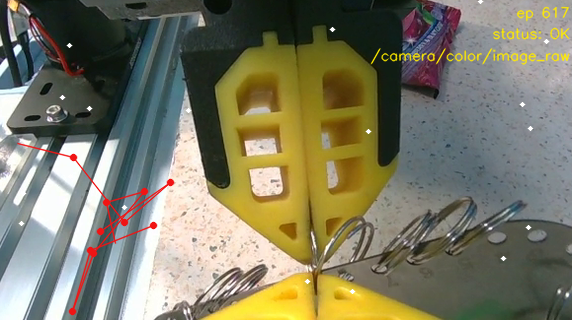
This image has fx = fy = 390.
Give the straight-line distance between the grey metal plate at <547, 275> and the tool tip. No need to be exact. About 7 cm.
